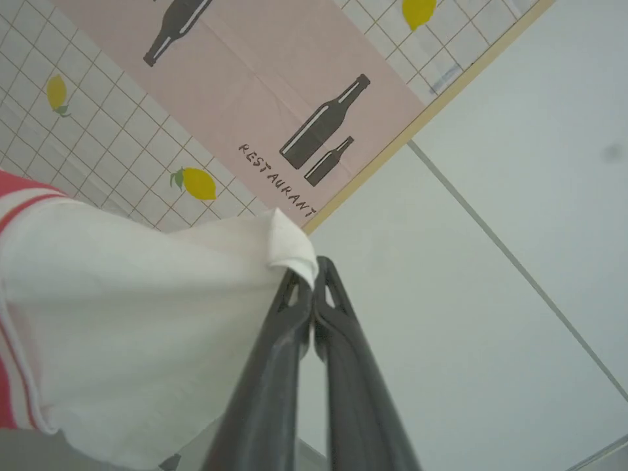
(1) In this picture, how far from the camera is point column 229, row 181?
Solution: 56.2cm
(2) For this image, determine the depth of point column 583, row 291.
Solution: 71.5cm
(3) I need the actual distance from point column 512, row 379 to point column 583, row 291, not the on-screen one.
Solution: 26.4cm
(4) How far is point column 35, row 47 from where the picture was taken?
Solution: 48.4cm
(5) Looking at this photo, what's the depth of point column 364, row 119?
Solution: 53.5cm
(6) Farther one, point column 512, row 379 or point column 95, row 154?
Solution: point column 512, row 379
(7) what is distance of point column 552, row 428 to the camera
Solution: 80.4cm
